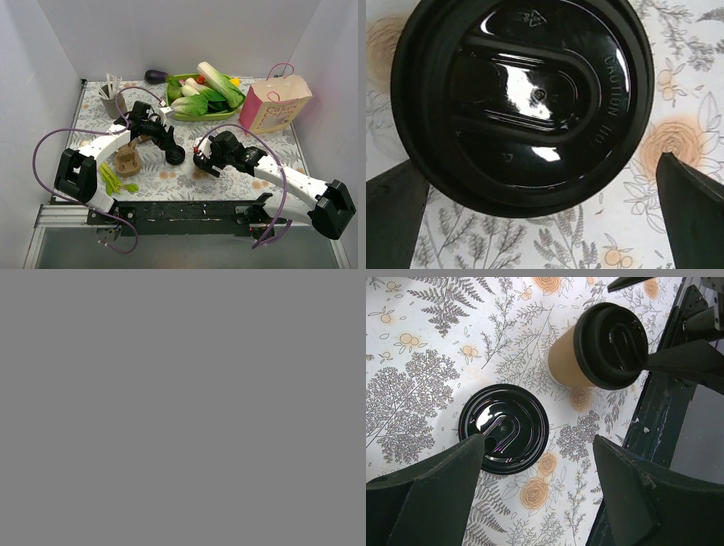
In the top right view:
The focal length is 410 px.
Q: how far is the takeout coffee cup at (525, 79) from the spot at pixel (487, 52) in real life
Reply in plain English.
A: About 14 mm, straight-line.
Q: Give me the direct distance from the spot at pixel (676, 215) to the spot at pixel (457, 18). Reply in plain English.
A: 90 mm or so.
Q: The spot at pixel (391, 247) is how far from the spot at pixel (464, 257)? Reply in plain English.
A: Somewhere around 134 mm.
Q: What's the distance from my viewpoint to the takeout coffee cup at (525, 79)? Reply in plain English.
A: Looks like 121 mm.
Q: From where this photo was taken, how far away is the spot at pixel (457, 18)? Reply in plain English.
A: 112 mm.
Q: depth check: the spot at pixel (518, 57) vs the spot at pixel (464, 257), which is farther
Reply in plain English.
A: Looks like the spot at pixel (464, 257).
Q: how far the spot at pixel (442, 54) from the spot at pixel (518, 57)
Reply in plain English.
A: The distance is about 22 mm.
